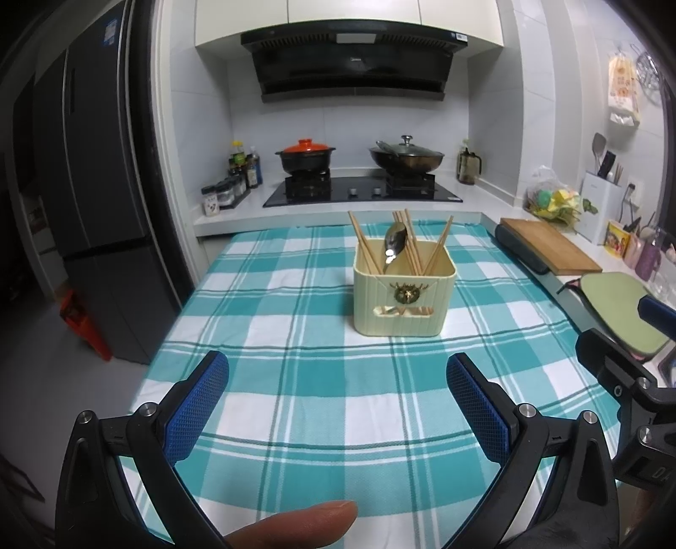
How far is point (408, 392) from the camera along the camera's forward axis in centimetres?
33.5

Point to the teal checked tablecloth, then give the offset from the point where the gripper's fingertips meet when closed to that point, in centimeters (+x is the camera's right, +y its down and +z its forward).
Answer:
(304, 380), offset (-4.6, 11.4, 23.5)

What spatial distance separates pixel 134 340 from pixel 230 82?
57.28 inches

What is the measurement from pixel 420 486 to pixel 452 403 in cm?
13.1

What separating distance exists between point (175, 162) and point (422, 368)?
2.874 feet

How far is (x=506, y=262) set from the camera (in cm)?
61.4

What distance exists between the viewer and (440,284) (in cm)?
36.2

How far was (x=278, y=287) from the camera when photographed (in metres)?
0.565

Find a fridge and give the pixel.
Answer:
(97, 211)

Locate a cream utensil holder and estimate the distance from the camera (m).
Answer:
(403, 297), 0.379 m

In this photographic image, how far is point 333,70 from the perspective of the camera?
863 mm

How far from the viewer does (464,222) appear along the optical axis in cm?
81.1

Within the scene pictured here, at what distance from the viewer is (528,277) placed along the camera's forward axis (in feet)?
1.795

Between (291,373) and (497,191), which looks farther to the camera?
(497,191)

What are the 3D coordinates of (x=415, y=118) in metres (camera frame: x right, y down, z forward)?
(0.409, -0.824, 1.101)

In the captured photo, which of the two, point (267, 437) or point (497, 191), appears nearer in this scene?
point (267, 437)

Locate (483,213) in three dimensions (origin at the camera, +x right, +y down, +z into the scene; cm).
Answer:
(51.2, -22.9, 78.0)

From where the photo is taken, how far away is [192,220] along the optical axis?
0.807 meters

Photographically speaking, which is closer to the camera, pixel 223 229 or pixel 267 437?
pixel 267 437

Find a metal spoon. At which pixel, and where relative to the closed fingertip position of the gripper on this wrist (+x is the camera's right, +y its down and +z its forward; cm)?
(393, 245), offset (10.3, -9.6, 32.0)

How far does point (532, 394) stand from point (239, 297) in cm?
58.7
